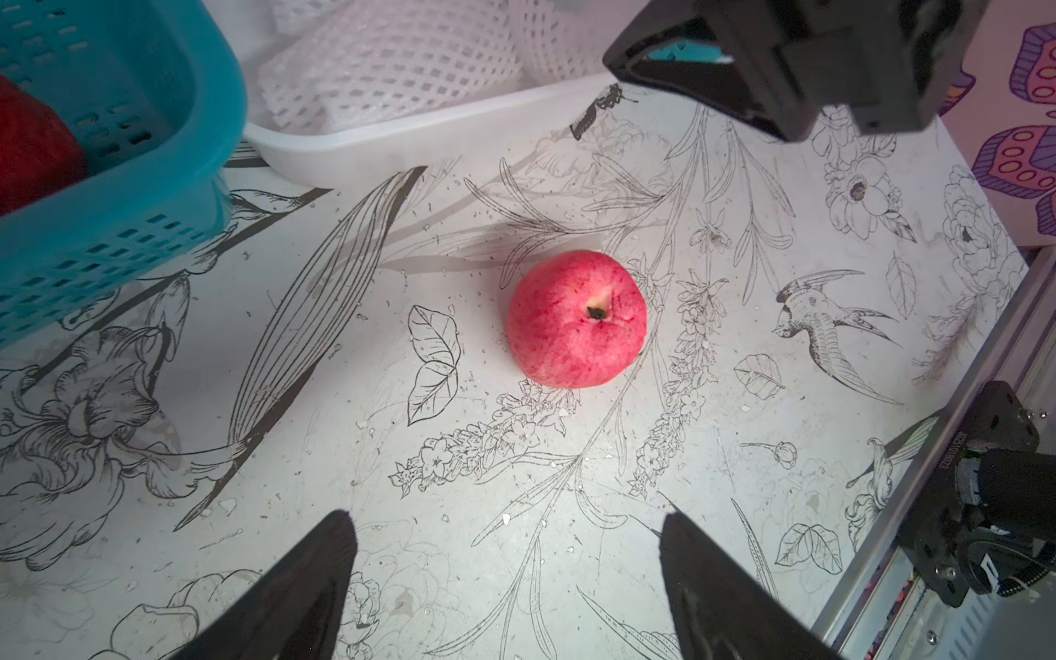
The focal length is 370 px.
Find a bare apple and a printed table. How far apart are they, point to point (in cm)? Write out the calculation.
Bare apple: at (577, 320), depth ≈ 18.0 cm
Printed table: at (571, 457), depth ≈ 23.9 cm
Difference in the image plane ≈ 8.3 cm
Depth difference = 23.9 - 18.0 = 5.9 cm
Straight-line distance = sqrt(difference in the image plane^2 + depth difference^2) = sqrt(8.3^2 + 5.9^2) = 10.2 cm
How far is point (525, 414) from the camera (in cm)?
23.5
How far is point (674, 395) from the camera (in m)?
0.266
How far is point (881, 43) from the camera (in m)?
0.086
